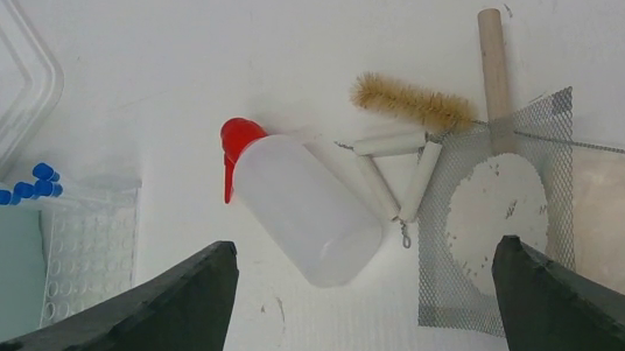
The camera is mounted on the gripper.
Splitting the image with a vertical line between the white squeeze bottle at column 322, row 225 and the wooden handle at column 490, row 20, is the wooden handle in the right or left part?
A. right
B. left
A

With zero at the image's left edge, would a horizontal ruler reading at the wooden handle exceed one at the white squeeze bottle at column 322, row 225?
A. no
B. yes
B

